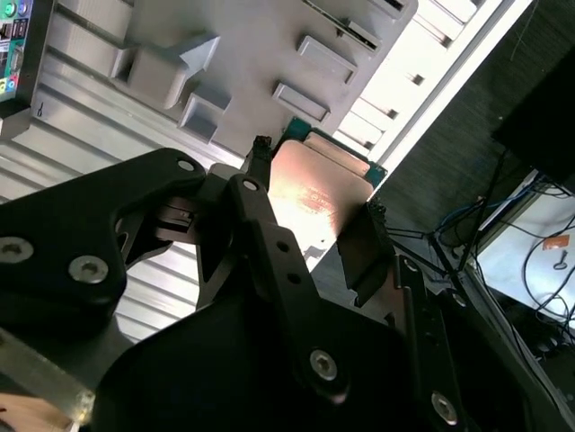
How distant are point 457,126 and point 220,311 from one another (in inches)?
53.35

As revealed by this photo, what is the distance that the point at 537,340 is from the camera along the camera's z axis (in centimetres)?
167.7

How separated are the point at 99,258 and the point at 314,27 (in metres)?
0.315

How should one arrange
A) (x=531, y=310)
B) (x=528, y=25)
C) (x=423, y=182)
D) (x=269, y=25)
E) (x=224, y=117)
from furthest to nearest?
(x=531, y=310) > (x=423, y=182) > (x=528, y=25) > (x=224, y=117) > (x=269, y=25)

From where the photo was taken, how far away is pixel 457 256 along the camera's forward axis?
1488mm

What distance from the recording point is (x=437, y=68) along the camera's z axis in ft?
1.124

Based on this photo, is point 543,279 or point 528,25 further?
point 543,279

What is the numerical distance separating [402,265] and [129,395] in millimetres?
87

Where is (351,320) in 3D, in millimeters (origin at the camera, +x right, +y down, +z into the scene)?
(16, 25, 84)

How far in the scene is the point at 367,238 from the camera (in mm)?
137

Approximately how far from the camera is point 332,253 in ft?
5.102

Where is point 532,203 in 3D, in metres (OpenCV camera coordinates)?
(0.851, -0.036, 1.218)

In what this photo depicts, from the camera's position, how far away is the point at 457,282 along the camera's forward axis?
109.4 centimetres

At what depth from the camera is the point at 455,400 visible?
69 mm

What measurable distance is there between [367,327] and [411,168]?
1.338 metres

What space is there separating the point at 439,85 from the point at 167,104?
26.9cm

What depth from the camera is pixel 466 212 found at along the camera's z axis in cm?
128.1

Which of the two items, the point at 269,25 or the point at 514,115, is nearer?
the point at 269,25

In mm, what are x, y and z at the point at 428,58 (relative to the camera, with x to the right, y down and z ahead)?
(136, -149, 338)

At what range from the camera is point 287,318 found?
67 millimetres

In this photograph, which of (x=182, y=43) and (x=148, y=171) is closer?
(x=148, y=171)

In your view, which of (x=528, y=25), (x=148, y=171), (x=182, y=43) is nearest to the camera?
(x=148, y=171)

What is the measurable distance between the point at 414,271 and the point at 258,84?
28.2 cm
